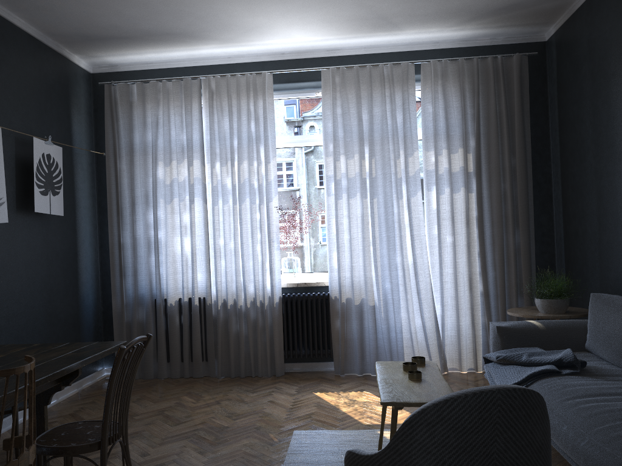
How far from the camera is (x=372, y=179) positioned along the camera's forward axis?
4.80 meters

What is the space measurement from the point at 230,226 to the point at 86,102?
6.03 feet

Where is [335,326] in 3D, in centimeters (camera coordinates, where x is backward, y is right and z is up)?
(-488, 22, -77)

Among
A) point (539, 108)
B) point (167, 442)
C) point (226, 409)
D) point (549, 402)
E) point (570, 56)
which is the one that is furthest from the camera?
point (539, 108)

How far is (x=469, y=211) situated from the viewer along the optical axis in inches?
187

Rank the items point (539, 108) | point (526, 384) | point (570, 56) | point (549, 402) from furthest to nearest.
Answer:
1. point (539, 108)
2. point (570, 56)
3. point (526, 384)
4. point (549, 402)

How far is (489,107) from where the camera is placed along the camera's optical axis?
476 centimetres

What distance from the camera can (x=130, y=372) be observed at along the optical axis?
7.91 ft

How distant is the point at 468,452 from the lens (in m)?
1.38

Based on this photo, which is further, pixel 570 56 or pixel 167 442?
pixel 570 56

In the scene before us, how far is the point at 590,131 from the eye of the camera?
4096mm

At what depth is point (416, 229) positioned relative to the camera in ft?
15.6

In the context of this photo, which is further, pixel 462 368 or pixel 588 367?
pixel 462 368

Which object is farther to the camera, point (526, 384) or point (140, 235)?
point (140, 235)

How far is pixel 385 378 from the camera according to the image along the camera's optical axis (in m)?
2.53

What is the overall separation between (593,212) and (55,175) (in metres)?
4.22

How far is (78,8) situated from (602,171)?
402cm

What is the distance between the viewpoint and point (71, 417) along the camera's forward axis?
395 cm

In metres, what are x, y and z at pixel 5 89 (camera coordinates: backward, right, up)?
(-3.91, -2.22, 1.11)

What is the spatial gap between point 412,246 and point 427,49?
1.85 metres

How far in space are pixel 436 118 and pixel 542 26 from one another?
1204 mm

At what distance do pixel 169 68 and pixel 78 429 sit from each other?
12.2 feet

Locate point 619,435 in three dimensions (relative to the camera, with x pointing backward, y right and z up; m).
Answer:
(-2.08, 1.19, -0.75)
